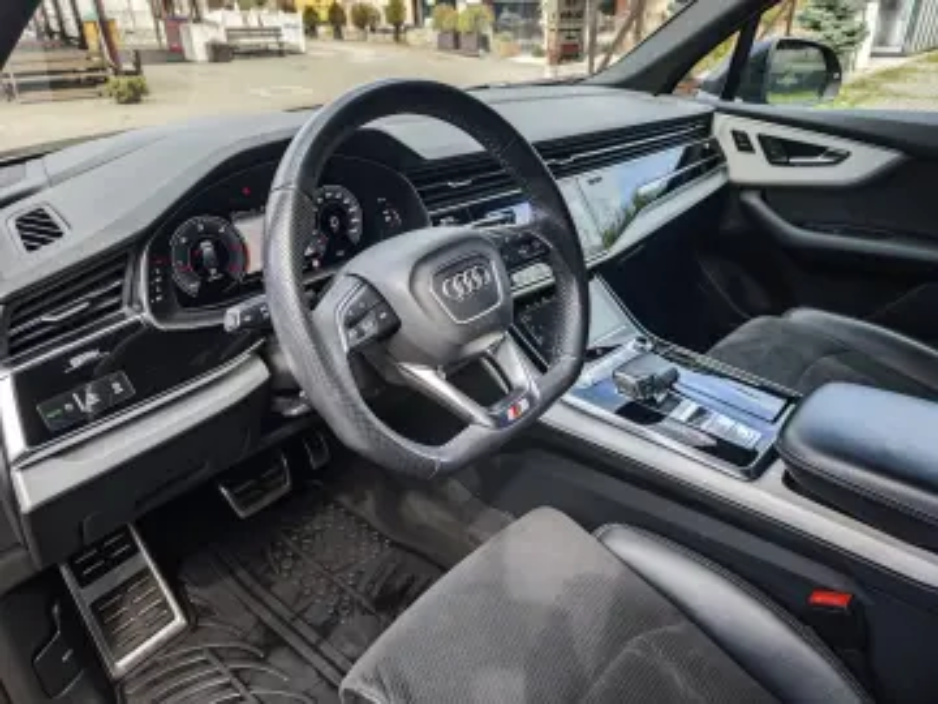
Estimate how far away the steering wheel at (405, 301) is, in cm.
61.2
